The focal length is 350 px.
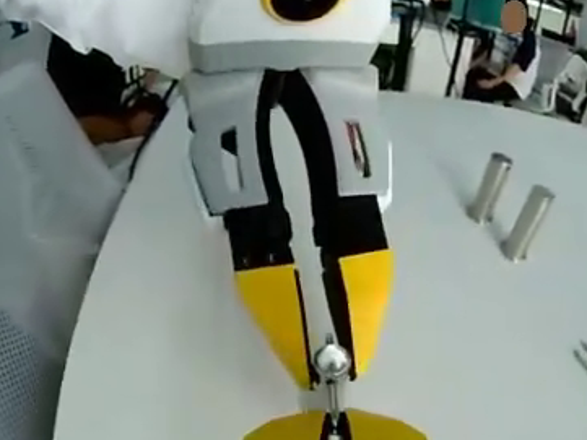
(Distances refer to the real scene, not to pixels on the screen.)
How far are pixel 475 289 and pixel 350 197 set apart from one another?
15.2cm

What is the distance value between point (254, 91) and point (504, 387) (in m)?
0.204

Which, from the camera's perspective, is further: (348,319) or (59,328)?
(59,328)

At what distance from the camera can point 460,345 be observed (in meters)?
0.182

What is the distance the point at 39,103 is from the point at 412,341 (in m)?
0.347

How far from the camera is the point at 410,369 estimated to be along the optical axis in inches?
6.75

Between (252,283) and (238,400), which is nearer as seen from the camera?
(252,283)

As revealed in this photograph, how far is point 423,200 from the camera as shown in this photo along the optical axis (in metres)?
0.300

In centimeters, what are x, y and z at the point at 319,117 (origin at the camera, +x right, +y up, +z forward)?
(1.0, 4.1, 13.5)

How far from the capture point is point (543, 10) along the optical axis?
3.406 metres

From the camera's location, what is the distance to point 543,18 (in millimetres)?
3473

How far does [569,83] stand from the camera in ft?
7.069

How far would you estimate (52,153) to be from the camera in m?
0.243

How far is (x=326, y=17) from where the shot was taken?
0.104 m

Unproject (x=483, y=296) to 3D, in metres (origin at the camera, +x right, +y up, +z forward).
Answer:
(0.133, -0.051, 0.212)

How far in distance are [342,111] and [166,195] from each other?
21.6 cm

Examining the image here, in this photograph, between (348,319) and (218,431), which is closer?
(348,319)

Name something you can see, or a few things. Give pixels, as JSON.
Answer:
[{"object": "wire-thin cotter pin", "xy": [332, 403]}]
